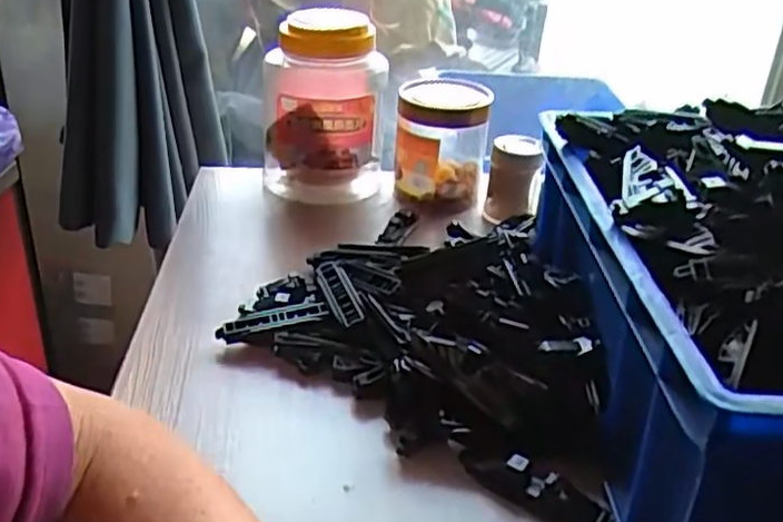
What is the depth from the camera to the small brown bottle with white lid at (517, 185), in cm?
66.7
